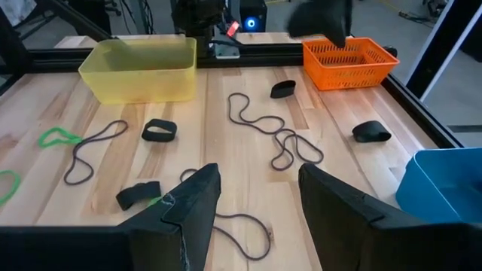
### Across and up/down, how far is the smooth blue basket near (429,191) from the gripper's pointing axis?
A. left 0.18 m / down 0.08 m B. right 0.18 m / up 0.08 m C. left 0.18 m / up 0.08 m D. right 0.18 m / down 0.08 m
D

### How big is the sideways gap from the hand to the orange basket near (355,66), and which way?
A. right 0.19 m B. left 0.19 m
A

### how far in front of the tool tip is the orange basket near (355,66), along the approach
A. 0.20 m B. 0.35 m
B

